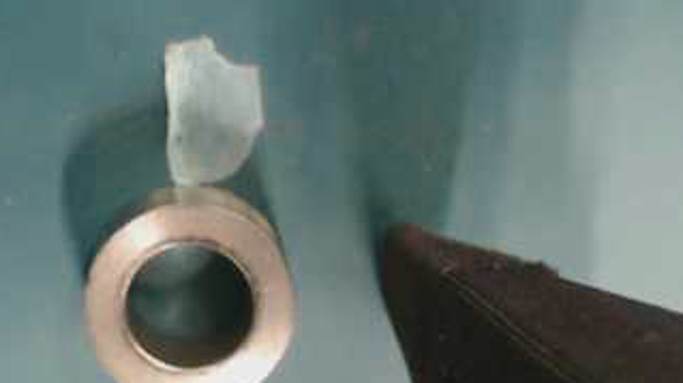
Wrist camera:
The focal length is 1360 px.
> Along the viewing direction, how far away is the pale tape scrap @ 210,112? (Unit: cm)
14.7 centimeters.
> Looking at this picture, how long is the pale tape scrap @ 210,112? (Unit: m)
0.015 meters.
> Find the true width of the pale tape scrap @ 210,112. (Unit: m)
0.010 meters.
